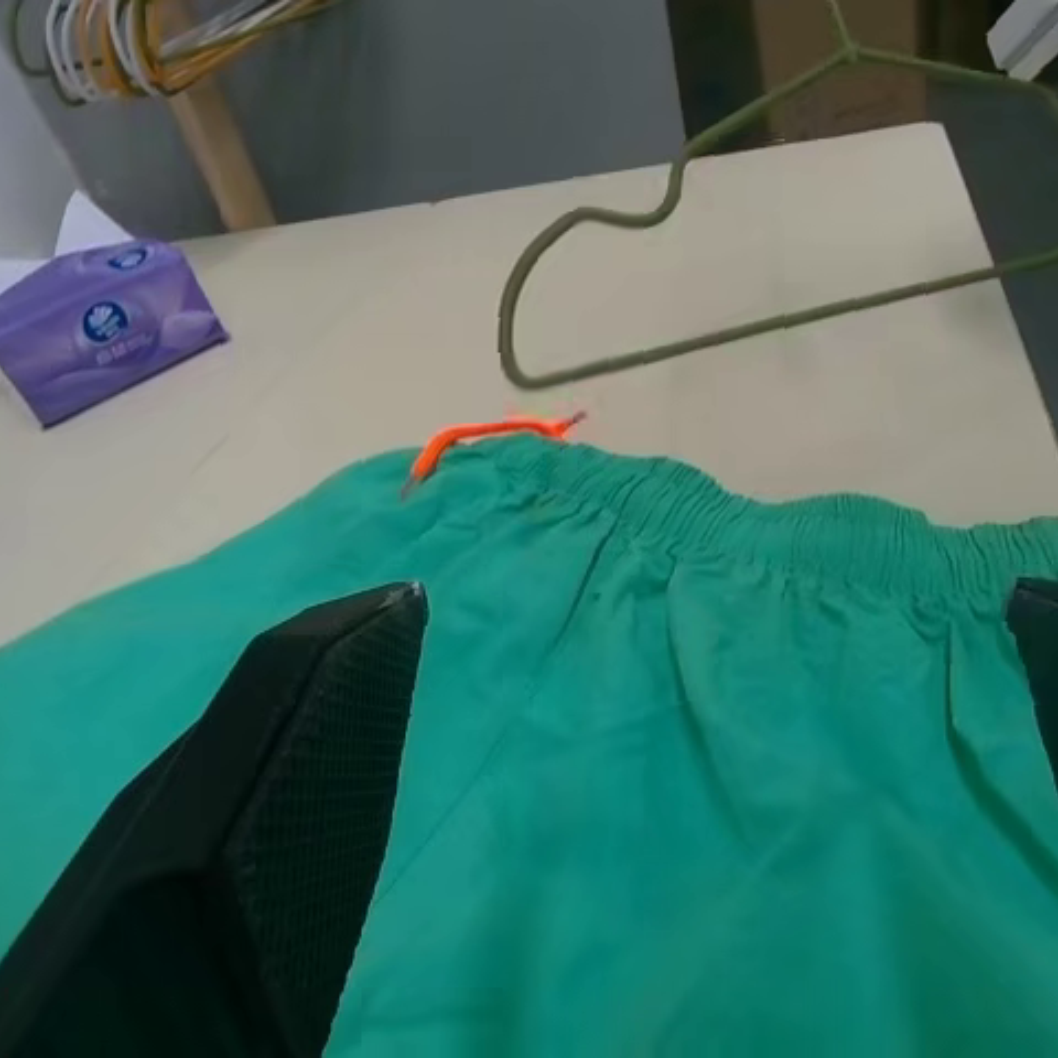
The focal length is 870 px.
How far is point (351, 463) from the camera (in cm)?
34.0
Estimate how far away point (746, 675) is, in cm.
21.9
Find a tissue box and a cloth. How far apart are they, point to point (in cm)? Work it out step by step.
Tissue box: pixel (98, 320), depth ~ 50.0 cm
Cloth: pixel (728, 805), depth ~ 19.3 cm
Gap in the image plane ~ 38.4 cm
Depth gap = 50.0 - 19.3 = 30.7 cm
Distance = sqrt(gap in the image plane**2 + depth gap**2) = sqrt(38.4**2 + 30.7**2) = 49.2 cm
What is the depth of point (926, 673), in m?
0.209
